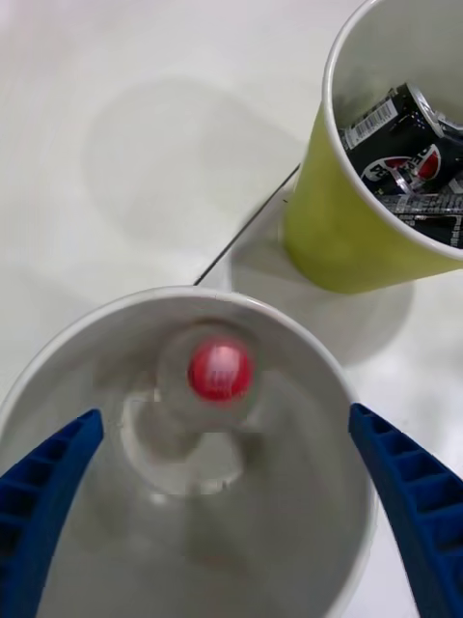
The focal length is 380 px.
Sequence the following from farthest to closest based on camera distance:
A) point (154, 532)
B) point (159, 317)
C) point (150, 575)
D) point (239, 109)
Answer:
point (239, 109) > point (154, 532) > point (150, 575) > point (159, 317)

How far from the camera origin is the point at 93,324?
206 mm

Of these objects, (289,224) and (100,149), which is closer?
(289,224)

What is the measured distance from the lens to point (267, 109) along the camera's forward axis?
1.595ft

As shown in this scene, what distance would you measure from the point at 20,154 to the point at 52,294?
17.8 cm

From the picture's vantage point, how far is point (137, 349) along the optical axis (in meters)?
0.289

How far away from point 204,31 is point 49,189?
0.294 metres

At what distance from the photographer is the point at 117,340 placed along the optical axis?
25.0 centimetres

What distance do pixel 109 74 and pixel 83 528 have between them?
1.643ft

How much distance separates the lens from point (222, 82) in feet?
1.597

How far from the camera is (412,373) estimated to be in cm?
44.9

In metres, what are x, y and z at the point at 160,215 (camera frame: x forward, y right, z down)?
(0.452, -0.083, -0.114)

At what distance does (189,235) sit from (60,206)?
15.5 centimetres

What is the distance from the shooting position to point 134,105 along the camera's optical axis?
1.545 ft

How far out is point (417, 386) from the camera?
0.447m

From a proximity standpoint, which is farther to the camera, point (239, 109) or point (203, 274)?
point (239, 109)

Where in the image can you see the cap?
[219, 370]

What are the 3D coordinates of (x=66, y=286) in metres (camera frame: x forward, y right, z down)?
(0.429, -0.187, -0.028)
